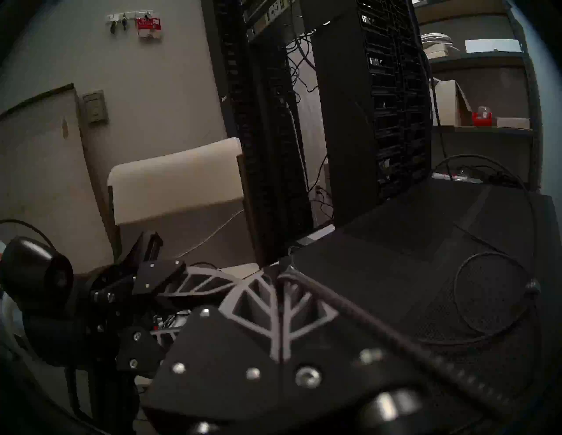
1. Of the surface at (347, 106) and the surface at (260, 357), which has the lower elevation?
The surface at (260, 357).
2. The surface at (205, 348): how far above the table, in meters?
0.115 m.
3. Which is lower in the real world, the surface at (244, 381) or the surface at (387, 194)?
The surface at (387, 194).
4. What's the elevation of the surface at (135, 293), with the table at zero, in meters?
0.095 m.
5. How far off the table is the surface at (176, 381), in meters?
0.116 m.
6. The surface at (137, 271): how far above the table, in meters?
0.100 m.
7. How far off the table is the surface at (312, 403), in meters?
0.111 m.
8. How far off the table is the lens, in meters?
0.168 m.
